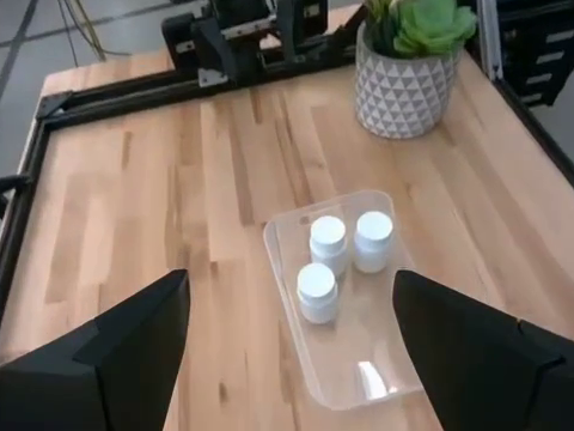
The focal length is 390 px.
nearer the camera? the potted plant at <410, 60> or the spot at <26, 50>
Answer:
The potted plant at <410, 60>
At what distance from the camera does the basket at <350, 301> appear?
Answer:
49.1 cm
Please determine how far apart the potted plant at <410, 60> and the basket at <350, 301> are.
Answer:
35.5 cm
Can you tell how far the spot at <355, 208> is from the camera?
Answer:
59.3 cm
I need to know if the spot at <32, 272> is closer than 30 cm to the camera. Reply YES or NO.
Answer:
NO
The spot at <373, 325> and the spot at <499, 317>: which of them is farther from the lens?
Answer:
The spot at <373, 325>
